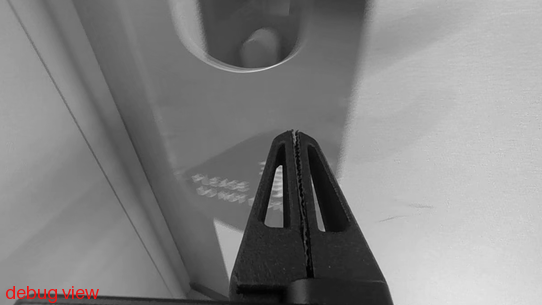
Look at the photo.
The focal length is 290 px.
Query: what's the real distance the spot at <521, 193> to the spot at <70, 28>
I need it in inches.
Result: 24.8 inches.
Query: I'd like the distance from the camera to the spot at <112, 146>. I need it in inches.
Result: 23.2 inches.
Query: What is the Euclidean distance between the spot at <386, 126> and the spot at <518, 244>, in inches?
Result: 5.3 inches.
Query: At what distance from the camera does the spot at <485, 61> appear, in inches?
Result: 5.9 inches.
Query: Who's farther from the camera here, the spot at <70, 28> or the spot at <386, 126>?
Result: The spot at <70, 28>.
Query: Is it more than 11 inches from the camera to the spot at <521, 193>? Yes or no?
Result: No.
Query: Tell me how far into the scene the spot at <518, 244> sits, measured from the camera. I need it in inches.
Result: 8.2 inches.
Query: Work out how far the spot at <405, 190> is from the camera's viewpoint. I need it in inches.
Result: 8.4 inches.
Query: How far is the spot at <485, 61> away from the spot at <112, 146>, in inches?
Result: 24.4 inches.
